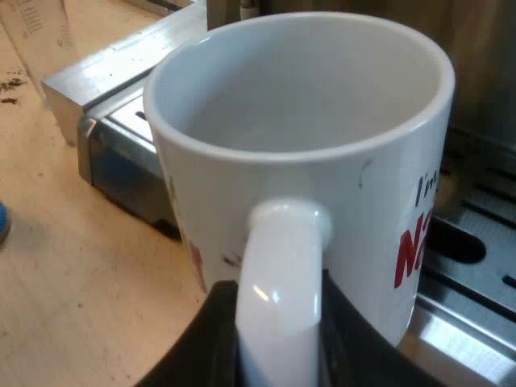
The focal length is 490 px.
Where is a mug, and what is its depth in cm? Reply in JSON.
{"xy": [298, 124], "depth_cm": 18.1}
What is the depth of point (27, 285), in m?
0.29
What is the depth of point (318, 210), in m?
0.11
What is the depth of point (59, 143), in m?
0.38
